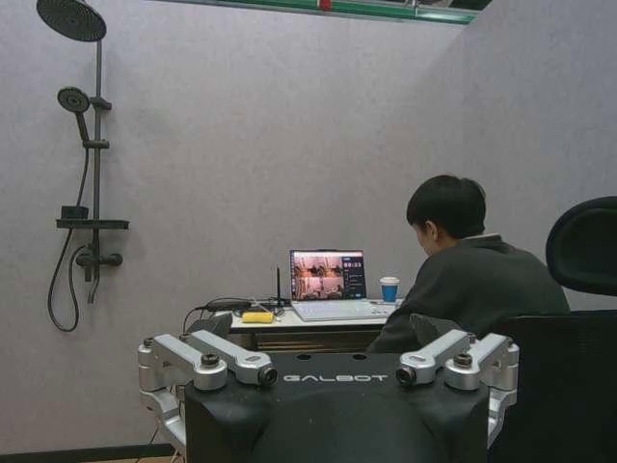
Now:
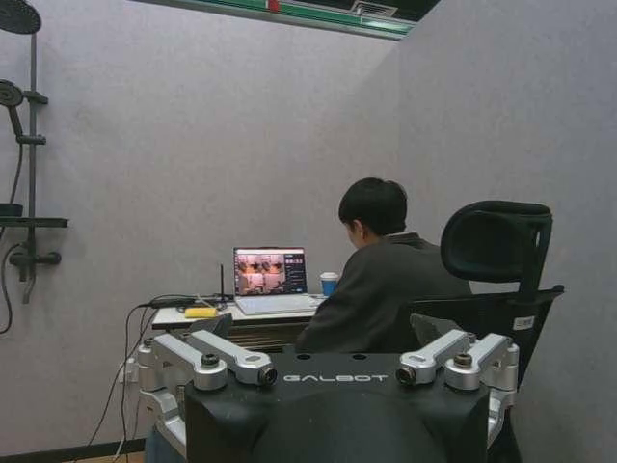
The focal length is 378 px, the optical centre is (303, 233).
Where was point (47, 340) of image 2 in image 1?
[110, 339]
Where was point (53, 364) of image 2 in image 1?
[115, 362]
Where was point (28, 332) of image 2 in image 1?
[93, 331]
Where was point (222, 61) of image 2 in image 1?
[277, 59]
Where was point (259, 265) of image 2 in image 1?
[317, 269]
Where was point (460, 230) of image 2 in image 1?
[572, 232]
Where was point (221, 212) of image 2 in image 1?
[276, 214]
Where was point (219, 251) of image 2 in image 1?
[275, 253]
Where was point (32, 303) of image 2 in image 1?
[96, 303]
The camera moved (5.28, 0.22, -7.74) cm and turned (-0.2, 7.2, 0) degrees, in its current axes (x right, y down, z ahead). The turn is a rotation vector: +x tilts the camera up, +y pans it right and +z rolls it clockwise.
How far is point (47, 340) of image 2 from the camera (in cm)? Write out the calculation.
Match in image 1: (110, 339)
Lens distortion: small
Corrected for the turn = (110, 339) rotated by (0.2, -7.2, 0) degrees = (46, 346)
Disparity in y = 346 − 340 = 6 px, too small to triangulate
Depth ≈ 171.9 cm
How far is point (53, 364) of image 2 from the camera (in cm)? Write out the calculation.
Match in image 1: (115, 362)
Lens distortion: small
Corrected for the turn = (115, 362) rotated by (0.2, -7.2, 0) degrees = (52, 370)
Disparity in y = 370 − 364 = 6 px, too small to triangulate
Depth ≈ 172.6 cm
